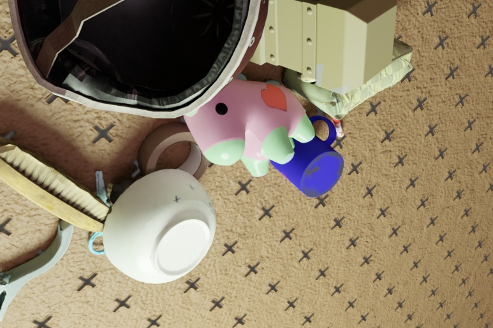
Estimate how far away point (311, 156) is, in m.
0.843
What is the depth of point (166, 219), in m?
0.716
